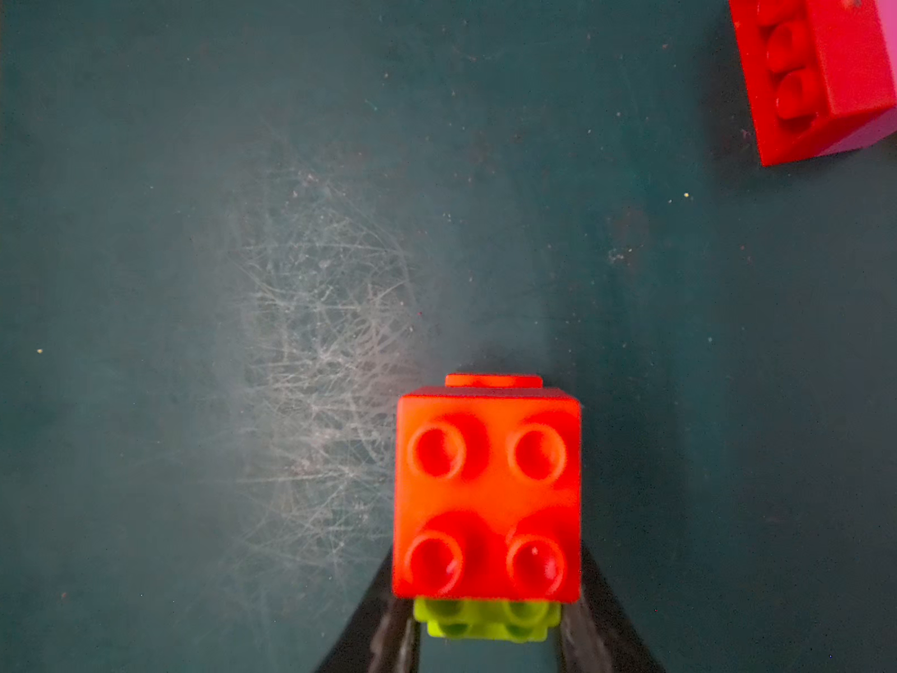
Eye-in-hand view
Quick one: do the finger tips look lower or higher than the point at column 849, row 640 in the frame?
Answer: Higher.
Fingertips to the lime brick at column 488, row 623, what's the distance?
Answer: 0.7 inches.
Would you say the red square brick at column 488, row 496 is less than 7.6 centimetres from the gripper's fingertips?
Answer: Yep.
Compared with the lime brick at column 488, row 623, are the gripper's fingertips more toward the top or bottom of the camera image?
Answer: Top.
